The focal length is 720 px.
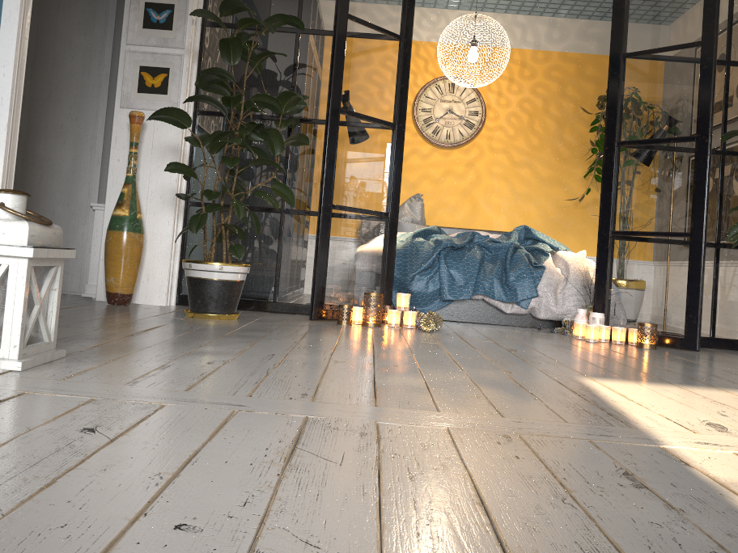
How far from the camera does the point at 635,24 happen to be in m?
4.34

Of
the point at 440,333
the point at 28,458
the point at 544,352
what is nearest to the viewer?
the point at 28,458

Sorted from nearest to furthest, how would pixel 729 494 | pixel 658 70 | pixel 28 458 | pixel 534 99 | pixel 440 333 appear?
pixel 28 458 < pixel 729 494 < pixel 440 333 < pixel 658 70 < pixel 534 99

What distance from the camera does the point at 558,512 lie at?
1.11 metres

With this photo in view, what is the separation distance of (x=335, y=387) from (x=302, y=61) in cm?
296

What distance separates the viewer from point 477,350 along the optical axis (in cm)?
327

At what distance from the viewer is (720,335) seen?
14.7ft

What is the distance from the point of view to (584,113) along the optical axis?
7.09m

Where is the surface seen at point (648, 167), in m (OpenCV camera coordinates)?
(1.67, -0.65, 4.26)

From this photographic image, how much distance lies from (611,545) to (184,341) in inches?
80.1

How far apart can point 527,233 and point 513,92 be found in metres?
2.26

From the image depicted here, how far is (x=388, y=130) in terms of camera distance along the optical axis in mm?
4348

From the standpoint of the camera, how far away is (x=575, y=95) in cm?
709

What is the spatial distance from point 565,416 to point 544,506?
778mm

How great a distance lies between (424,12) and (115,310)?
4764 mm

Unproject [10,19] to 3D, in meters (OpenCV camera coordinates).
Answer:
(-1.14, -0.82, 2.22)

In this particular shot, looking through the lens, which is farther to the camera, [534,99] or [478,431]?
[534,99]

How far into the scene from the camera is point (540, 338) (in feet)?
13.7

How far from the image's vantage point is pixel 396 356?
2.82 metres

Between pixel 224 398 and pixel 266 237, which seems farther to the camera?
pixel 266 237

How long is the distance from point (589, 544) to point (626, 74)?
13.0ft

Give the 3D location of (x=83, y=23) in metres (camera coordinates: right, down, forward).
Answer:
(-1.90, -1.69, 4.65)

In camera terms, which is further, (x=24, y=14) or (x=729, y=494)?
(x=24, y=14)
